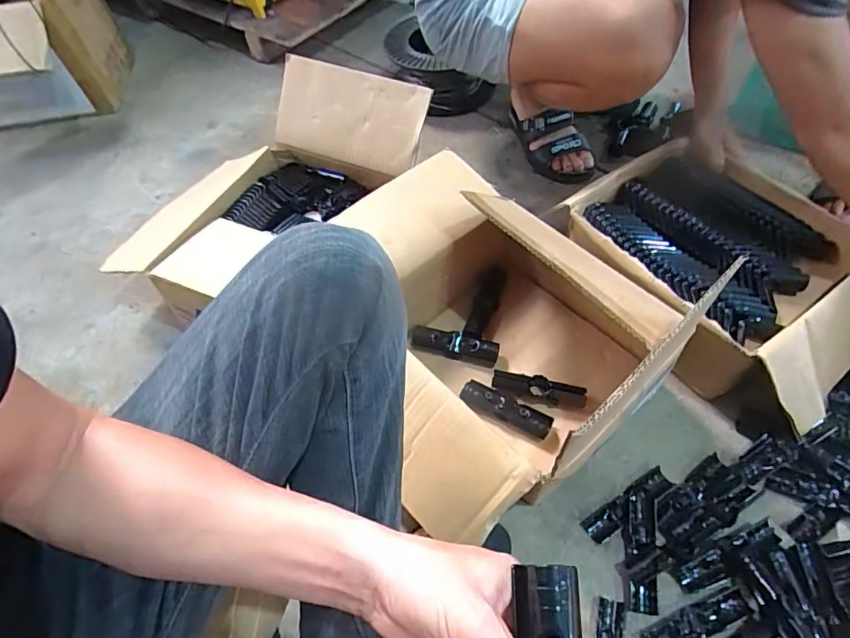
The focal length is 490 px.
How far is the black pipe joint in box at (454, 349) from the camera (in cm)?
73.4
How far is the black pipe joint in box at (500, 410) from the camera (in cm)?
67.2
